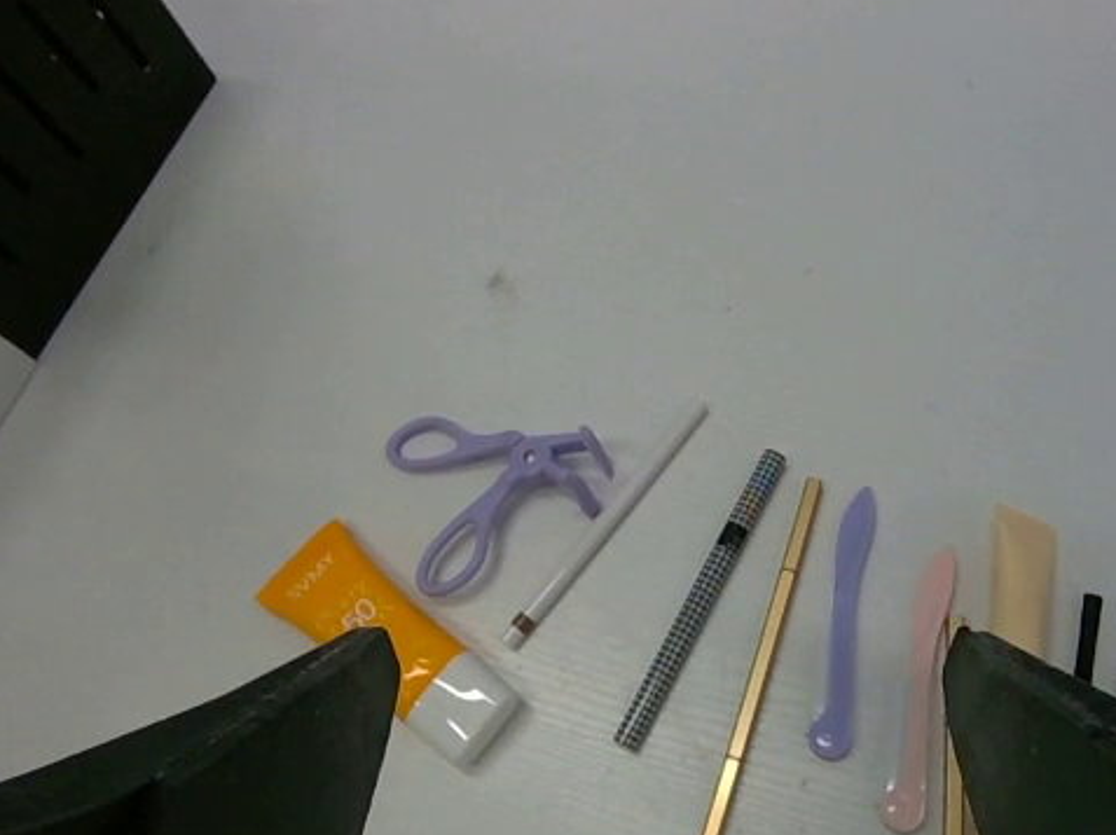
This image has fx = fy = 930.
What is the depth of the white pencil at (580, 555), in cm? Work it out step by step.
Physical size ≈ 12.7 cm
Opposite edges: (507, 645), (706, 403)
Size in the image = sqrt((706 - 507)^2 + (645 - 403)^2) = 313 px
Distance = focal length * physical size / size in the image = 930 * 12.7 / 313 = 37.7 cm
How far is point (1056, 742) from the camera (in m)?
0.10
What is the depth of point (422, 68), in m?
0.49
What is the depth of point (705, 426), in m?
0.38
